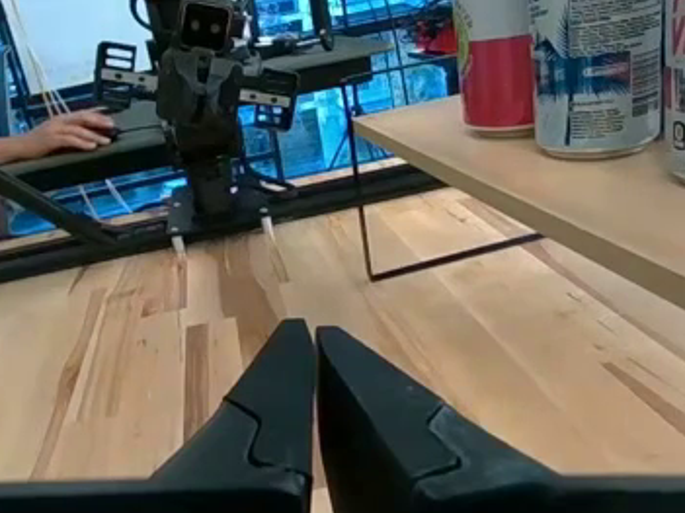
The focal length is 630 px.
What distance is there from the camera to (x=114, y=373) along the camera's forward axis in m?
0.489

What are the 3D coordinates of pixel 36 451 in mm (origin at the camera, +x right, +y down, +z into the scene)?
(-205, 131, 404)

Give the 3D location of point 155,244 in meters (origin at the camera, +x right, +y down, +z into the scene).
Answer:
(-0.226, -0.014, 0.742)

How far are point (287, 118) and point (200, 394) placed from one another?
0.282 m

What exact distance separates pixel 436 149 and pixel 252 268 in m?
0.309

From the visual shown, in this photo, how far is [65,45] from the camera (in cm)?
323.0

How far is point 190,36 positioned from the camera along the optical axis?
1.891 ft

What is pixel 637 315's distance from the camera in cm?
46.7

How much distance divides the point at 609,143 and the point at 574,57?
0.145ft

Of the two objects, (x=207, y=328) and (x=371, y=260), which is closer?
(x=207, y=328)

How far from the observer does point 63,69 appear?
10.707 ft

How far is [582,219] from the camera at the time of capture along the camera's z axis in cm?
25.6

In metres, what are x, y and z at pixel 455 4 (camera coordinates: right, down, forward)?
(0.065, -0.146, 0.371)

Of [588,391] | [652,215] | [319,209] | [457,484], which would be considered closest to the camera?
[457,484]

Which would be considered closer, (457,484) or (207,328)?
(457,484)

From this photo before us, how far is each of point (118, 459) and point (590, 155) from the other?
0.322 meters

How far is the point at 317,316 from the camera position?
53.2 centimetres

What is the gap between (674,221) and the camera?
0.785 ft

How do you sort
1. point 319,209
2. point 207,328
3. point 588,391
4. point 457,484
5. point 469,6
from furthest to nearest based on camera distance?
point 319,209
point 207,328
point 588,391
point 469,6
point 457,484

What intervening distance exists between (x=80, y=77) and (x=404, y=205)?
10.178ft

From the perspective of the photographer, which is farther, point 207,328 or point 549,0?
point 207,328

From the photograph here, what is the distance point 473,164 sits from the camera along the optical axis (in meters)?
0.346

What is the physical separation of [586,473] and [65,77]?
3538mm
